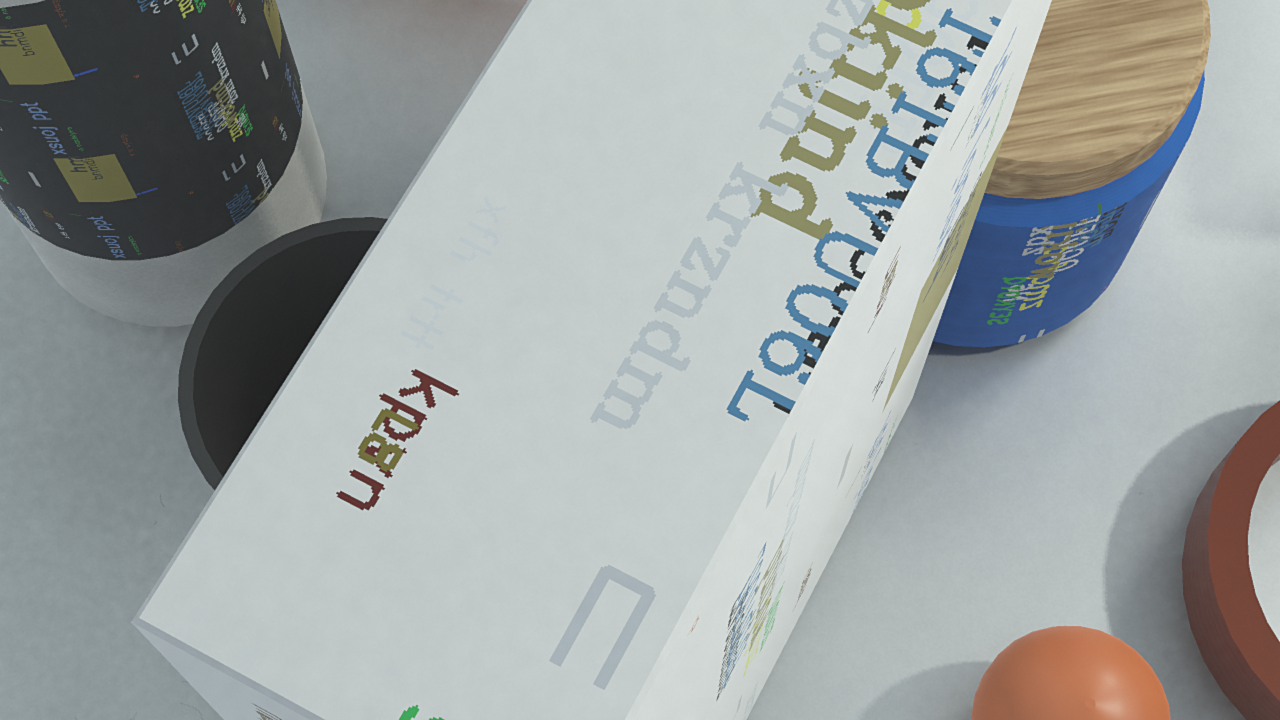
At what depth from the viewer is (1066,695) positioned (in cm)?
43.0

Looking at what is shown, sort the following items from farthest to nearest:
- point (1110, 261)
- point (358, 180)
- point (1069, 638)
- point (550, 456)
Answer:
point (358, 180) → point (1110, 261) → point (1069, 638) → point (550, 456)

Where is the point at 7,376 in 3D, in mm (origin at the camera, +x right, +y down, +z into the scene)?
(-155, 4, 502)

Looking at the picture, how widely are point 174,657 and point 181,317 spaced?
257 millimetres

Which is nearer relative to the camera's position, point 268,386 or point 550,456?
point 550,456

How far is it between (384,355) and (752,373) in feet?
0.151

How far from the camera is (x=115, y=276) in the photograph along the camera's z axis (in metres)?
0.479

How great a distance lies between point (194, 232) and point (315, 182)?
4.9cm

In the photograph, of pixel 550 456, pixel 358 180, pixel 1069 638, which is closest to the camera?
pixel 550 456

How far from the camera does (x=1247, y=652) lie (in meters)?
0.452

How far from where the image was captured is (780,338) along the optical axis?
25.7cm

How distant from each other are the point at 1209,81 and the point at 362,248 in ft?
0.776

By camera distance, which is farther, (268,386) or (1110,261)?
(1110,261)

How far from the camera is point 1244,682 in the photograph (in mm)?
458

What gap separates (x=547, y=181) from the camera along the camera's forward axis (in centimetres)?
26.5

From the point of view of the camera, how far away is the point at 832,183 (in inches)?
10.42

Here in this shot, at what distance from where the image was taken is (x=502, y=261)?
10.26 inches

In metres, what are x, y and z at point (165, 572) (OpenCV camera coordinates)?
(-0.057, 0.026, 0.246)

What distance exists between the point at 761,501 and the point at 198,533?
2.78 inches

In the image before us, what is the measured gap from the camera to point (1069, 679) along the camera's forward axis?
431mm

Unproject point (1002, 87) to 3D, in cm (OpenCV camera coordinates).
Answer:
(5.6, -4.2, 31.6)

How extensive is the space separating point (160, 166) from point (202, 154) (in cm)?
1.0

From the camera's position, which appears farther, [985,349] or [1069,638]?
[985,349]
